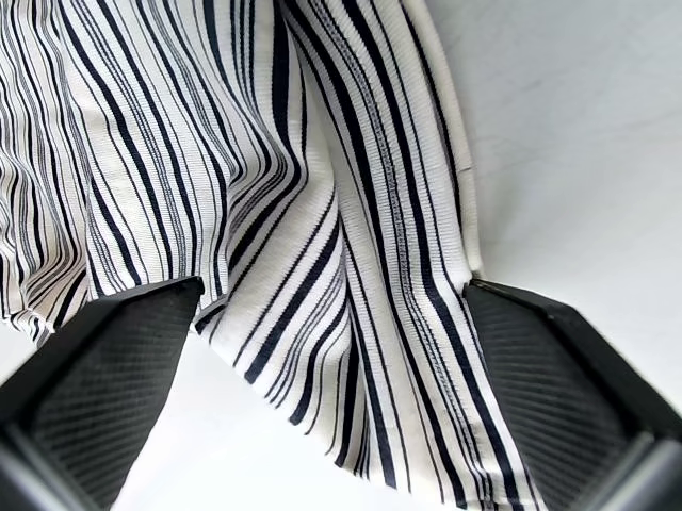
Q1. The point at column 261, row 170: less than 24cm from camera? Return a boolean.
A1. true

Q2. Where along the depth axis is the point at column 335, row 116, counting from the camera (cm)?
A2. approx. 9.1cm

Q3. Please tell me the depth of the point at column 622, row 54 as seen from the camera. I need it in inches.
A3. approx. 3.1in

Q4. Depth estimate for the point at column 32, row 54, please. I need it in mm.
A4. approx. 145mm

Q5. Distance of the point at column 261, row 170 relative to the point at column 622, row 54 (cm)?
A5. approx. 10.0cm

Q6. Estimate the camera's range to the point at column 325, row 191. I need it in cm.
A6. approx. 9.1cm

